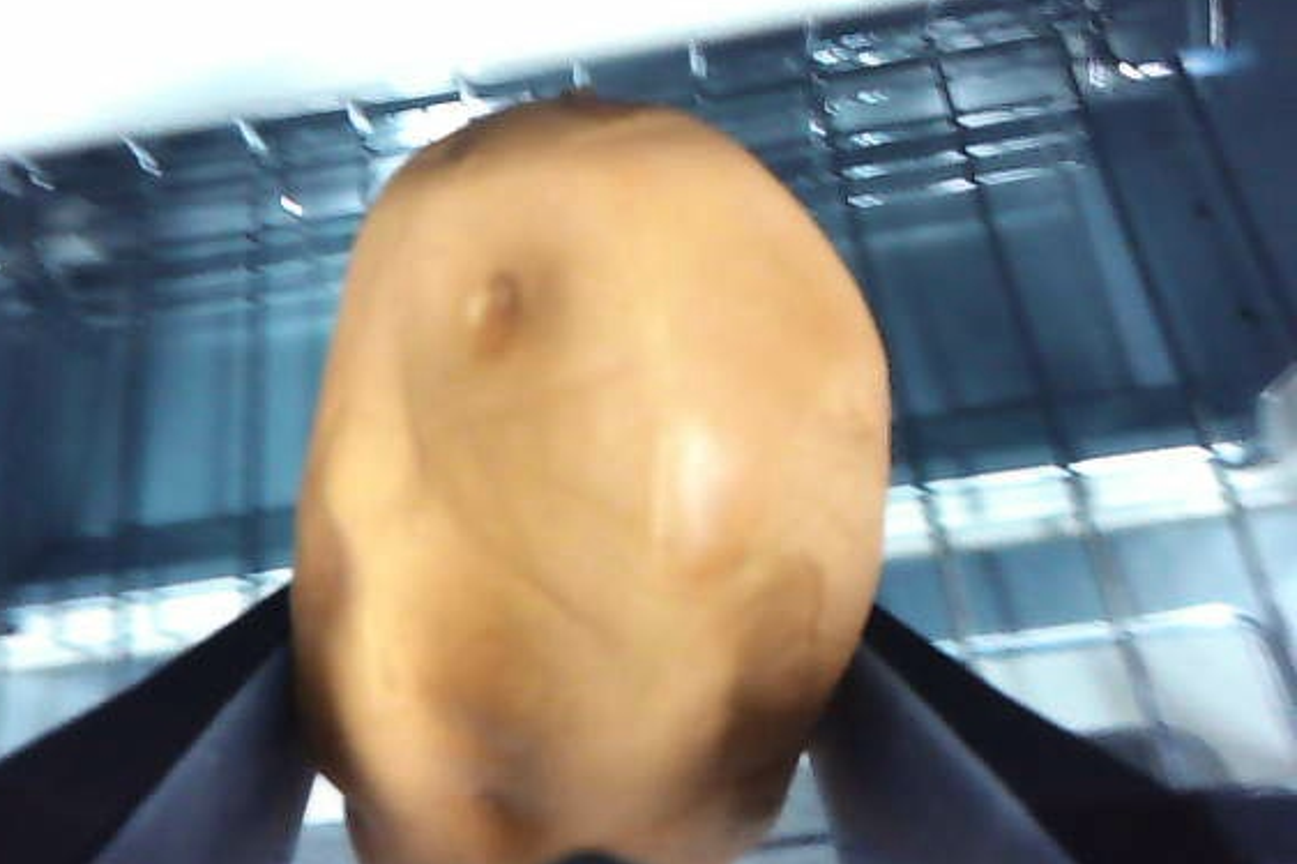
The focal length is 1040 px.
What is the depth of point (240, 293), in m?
0.246
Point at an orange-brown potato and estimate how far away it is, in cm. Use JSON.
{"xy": [597, 475], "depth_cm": 7.4}
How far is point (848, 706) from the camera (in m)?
0.091
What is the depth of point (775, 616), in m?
0.081
